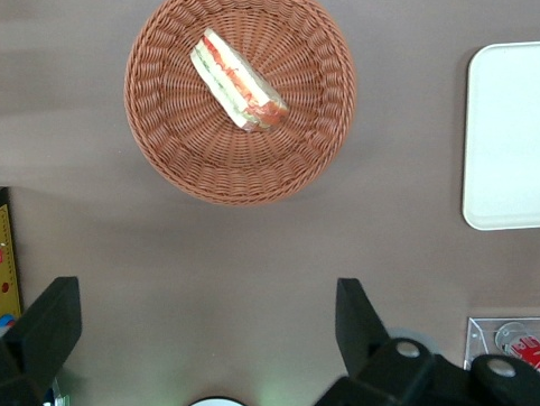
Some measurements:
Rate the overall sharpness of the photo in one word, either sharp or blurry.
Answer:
Sharp
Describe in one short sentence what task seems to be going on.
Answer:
A robot or hand-held gripper seems to be moving food into or out of a basket.
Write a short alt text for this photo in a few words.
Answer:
Gripper above a sandwich in a wicker basket
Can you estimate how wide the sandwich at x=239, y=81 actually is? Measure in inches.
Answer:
2.1
